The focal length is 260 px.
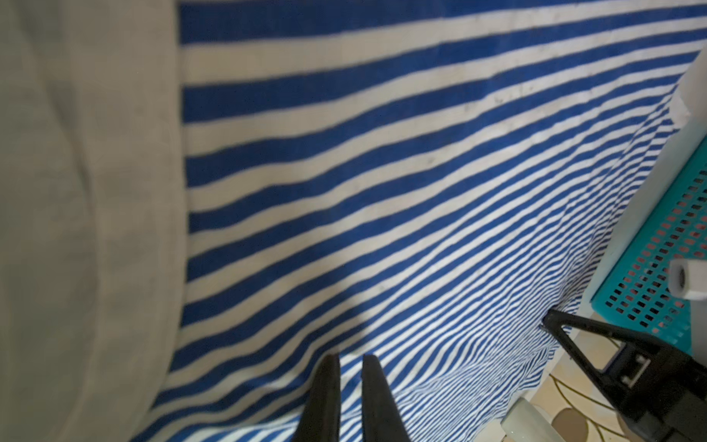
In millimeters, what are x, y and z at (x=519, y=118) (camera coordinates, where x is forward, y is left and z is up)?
(90, -57, 33)

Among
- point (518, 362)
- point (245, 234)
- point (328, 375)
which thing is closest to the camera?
point (245, 234)

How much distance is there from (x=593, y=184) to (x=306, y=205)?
200 mm

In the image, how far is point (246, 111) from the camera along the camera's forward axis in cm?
4.9

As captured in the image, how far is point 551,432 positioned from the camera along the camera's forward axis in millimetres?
405

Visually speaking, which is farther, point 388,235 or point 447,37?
point 388,235

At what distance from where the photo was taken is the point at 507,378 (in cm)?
30.7

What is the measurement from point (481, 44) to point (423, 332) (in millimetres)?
112

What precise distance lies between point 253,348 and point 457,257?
0.282 ft

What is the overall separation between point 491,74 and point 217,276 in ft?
0.289

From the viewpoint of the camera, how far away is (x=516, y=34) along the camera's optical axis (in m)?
0.072

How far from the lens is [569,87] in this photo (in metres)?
0.099

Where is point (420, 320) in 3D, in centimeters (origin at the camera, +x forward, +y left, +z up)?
(12.1, -3.2, -4.4)

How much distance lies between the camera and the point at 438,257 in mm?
105

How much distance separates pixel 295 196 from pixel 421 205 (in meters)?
0.043

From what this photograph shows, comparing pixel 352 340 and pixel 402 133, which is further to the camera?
pixel 352 340

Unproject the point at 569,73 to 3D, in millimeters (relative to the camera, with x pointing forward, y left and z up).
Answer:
(95, -79, 50)

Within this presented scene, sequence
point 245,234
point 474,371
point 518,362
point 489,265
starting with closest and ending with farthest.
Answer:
1. point 245,234
2. point 489,265
3. point 474,371
4. point 518,362

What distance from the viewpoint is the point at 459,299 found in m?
0.133

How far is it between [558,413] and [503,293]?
2.115 ft

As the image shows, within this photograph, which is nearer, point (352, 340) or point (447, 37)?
point (447, 37)

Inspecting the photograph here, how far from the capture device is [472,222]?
0.106 metres

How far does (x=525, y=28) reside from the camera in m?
0.072
